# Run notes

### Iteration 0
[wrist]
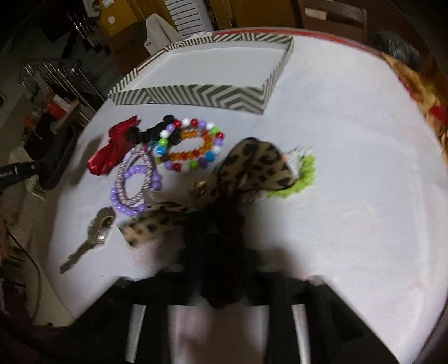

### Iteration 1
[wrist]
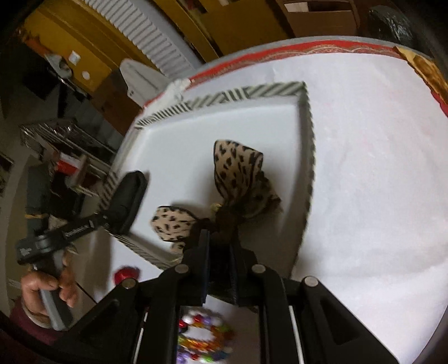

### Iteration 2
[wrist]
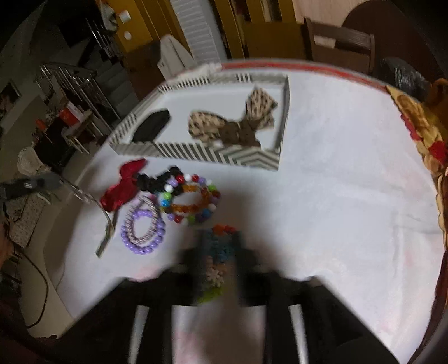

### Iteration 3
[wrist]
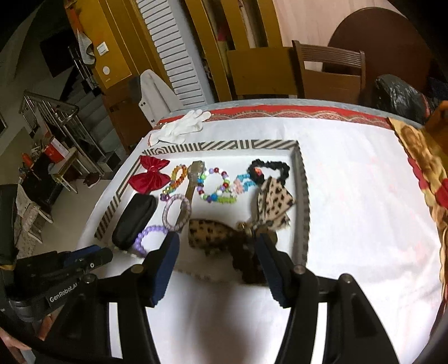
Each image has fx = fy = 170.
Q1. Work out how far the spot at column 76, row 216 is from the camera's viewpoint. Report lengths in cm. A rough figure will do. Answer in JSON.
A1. {"estimate_cm": 163}

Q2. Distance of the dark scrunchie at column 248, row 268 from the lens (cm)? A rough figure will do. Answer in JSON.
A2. {"estimate_cm": 16}

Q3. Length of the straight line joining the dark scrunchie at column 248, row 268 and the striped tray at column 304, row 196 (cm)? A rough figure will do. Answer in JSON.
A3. {"estimate_cm": 12}

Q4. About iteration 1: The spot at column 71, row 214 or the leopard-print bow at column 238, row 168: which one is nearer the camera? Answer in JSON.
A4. {"estimate": "leopard-print bow at column 238, row 168"}

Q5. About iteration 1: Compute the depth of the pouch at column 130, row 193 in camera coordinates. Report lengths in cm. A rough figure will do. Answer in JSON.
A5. {"estimate_cm": 24}

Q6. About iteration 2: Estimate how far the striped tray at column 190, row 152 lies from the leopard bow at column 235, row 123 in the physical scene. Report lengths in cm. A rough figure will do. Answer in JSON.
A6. {"estimate_cm": 7}

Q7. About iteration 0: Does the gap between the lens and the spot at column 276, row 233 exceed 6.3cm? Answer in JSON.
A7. {"estimate": true}

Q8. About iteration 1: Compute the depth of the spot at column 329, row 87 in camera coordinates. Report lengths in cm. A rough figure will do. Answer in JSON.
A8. {"estimate_cm": 17}

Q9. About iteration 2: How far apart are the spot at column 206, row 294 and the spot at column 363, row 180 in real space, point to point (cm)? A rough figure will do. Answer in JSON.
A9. {"estimate_cm": 23}

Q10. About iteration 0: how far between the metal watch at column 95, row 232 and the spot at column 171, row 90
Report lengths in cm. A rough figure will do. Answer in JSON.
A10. {"estimate_cm": 20}

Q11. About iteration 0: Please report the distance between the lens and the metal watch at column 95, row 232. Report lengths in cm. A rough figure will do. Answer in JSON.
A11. {"estimate_cm": 16}

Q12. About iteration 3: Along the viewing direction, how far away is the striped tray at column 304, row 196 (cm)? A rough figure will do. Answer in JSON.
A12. {"estimate_cm": 20}

